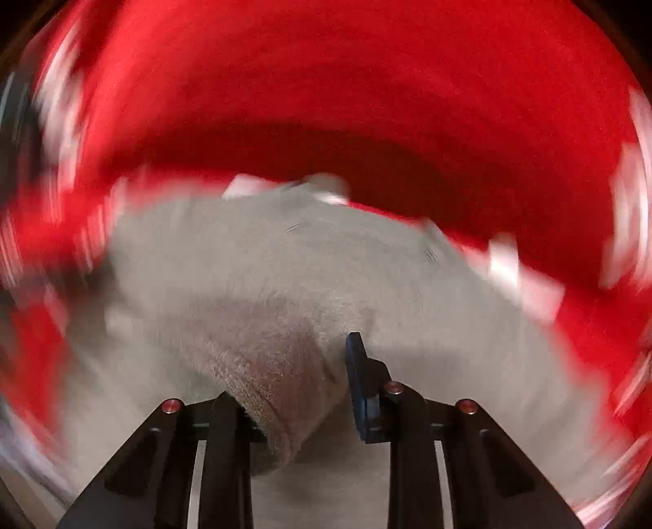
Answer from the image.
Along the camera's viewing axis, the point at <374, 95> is 0.13 meters out.
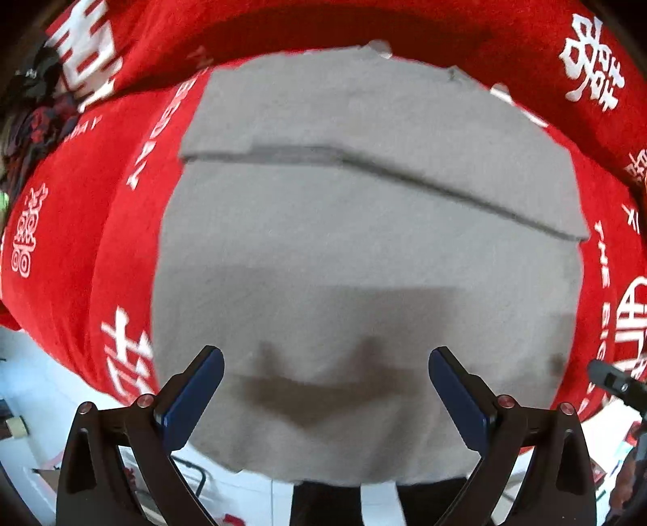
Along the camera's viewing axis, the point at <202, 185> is 0.19 meters out.
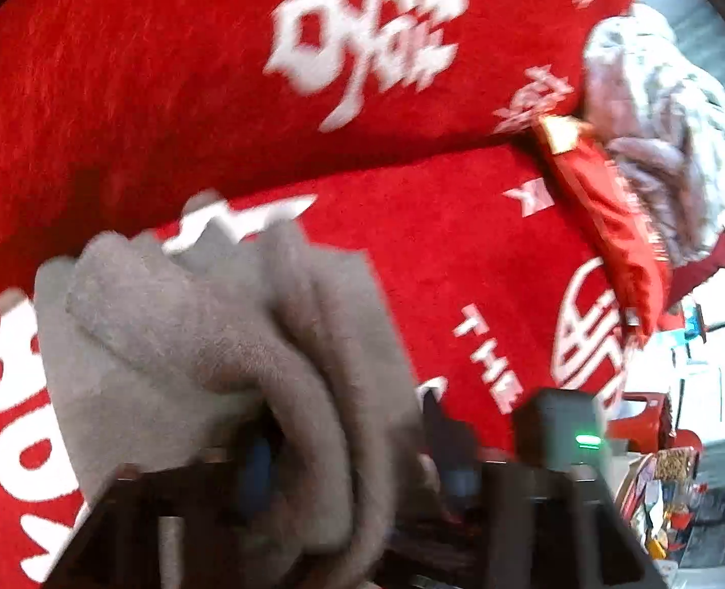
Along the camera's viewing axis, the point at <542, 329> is 0.35 meters out.
